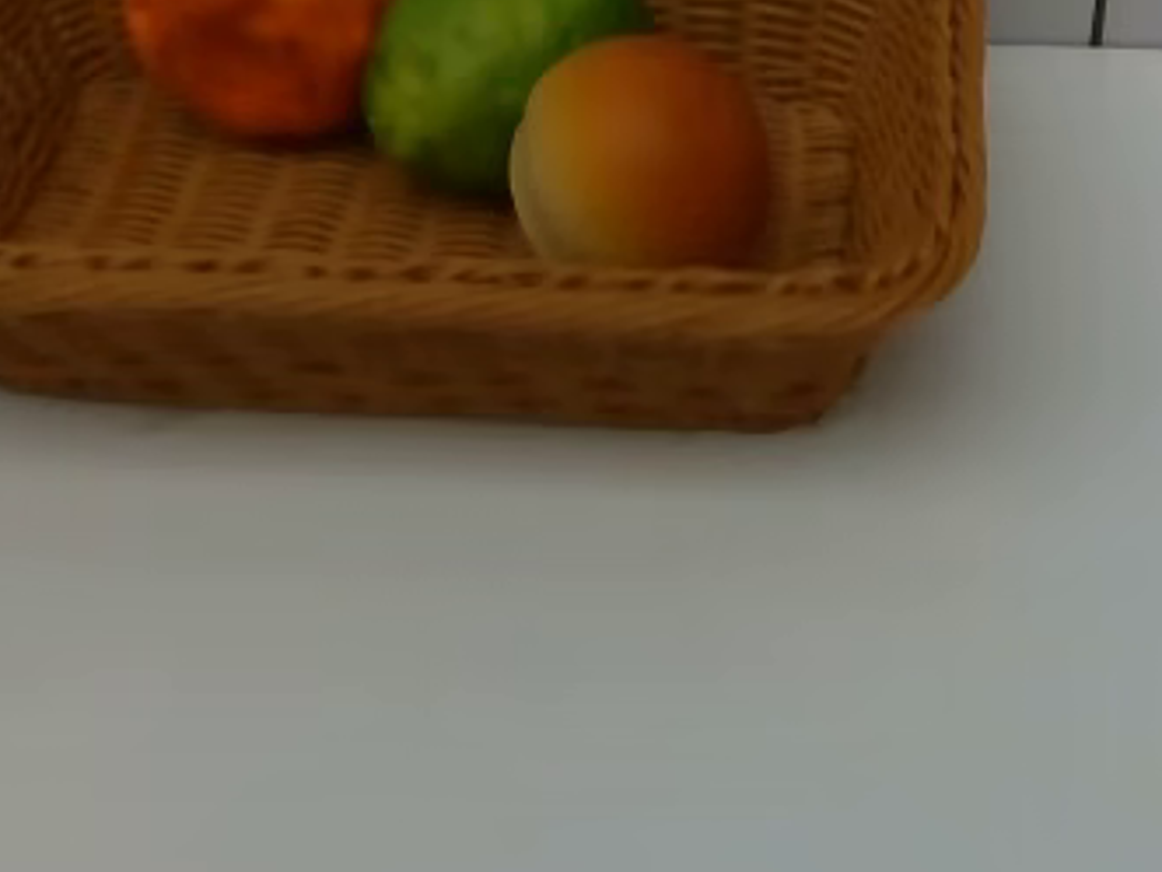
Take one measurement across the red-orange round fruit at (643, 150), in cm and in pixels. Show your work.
Actual size ~ 6.7 cm
Edge pixels: (512, 150), (768, 150)
Apparent size = 768 - 512 = 256 px
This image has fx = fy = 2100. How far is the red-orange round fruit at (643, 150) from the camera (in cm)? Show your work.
Distance from the camera = focal length * actual size / apparent size = 2100 * 6.7 / 256 = 55.0 cm
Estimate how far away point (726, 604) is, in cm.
51.6
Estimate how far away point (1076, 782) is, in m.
0.479
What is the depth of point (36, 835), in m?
0.469
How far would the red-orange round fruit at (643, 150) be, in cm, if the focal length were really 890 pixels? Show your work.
Distance from the camera = focal length * actual size / apparent size = 890 * 6.7 / 256 = 23.3 cm
